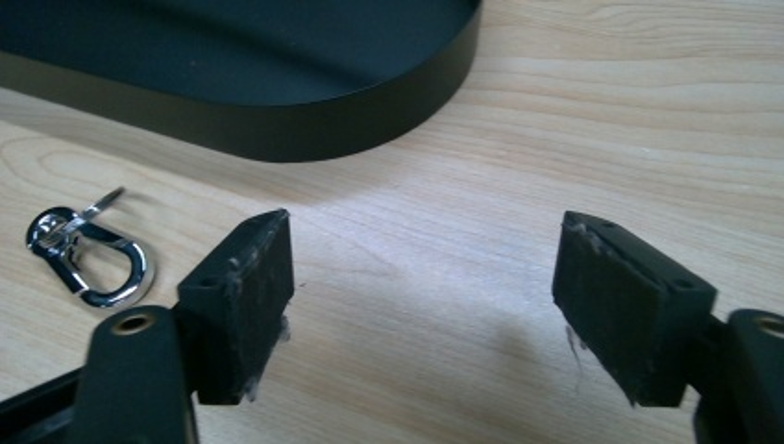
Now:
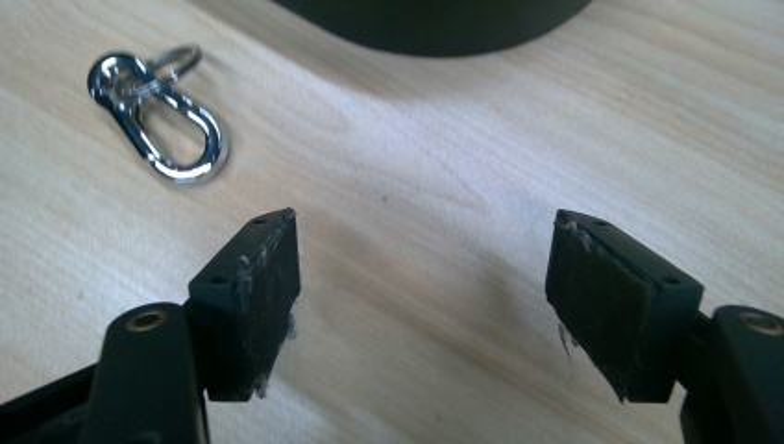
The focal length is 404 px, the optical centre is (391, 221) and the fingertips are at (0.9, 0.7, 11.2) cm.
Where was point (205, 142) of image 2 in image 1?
[131, 266]
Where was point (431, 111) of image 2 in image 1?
[336, 201]
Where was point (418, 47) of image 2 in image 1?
[320, 152]
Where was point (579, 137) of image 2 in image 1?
[472, 194]
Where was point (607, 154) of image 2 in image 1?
[500, 203]
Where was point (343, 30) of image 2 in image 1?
[253, 152]
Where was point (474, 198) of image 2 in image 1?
[385, 267]
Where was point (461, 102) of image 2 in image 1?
[361, 188]
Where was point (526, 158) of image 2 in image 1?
[427, 222]
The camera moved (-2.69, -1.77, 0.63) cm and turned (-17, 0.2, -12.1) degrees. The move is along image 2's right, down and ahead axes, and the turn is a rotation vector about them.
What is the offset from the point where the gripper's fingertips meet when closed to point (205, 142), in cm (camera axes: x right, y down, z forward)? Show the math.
Same point in image 1: (131, 266)
Lens distortion: small
With the camera's turn undone = (131, 266) rotated by (17, -0.2, 12.1) degrees = (130, 88)
Shift in x = 130 - 205 = -75 px
Pixels from centre = 130 - 391 = -261 px
Depth = (focal length * move right - pixels from centre * move ahead) / shift = (404 * (-2.69) - (-261) * 0.63) / (-75) = (-1086.76 - (-164.43)) / (-75) = -922.33 / (-75) = 12.3 cm
Right of the camera = (x - centre x) * depth / focal length = (205 - 391) * 12.3 / 404 = -5.7 cm
Down from the camera = (y - centre y) * depth / focal length = (142 - 221) * 12.3 / 404 = -2.4 cm
From the fingertips = (right, down, depth) - fingertips = (-5.7, -2.4, 12.3) - (0.9, 0.7, 11.2) = (-6.6, -3.1, 1.1) cm
Is that point where the fingertips would close? no
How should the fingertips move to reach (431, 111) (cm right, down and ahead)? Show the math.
Same point in image 1: (336, 201)
Lens distortion: small
With the camera's turn undone = (336, 201) rotated by (17, -0.2, 12.1) degrees = (350, 64)
Shift in x = 350 - 431 = -81 px
Pixels from centre = 350 - 391 = -41 px
Depth = (focal length * move right - pixels from centre * move ahead) / shift = (404 * (-2.69) - (-41) * 0.63) / (-81) = (-1086.76 - (-25.83)) / (-81) = -1060.93 / (-81) = 13.1 cm
Right of the camera = (x - centre x) * depth / focal length = (431 - 391) * 13.1 / 404 = 1.3 cm
Down from the camera = (y - centre y) * depth / focal length = (111 - 221) * 13.1 / 404 = -3.6 cm
From the fingertips = (right, down, depth) - fingertips = (1.3, -3.6, 13.1) - (0.9, 0.7, 11.2) = (0.4, -4.3, 1.9) cm
Is that point where the fingertips would close? no
